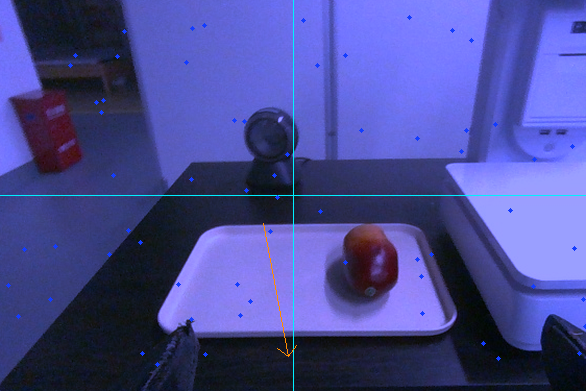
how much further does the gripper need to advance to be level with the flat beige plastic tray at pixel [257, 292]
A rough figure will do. 0.31 m
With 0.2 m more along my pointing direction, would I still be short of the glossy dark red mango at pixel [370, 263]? Yes
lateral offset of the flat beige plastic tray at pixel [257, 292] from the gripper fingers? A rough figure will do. Left 0.09 m
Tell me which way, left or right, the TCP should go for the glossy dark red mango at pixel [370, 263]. Right
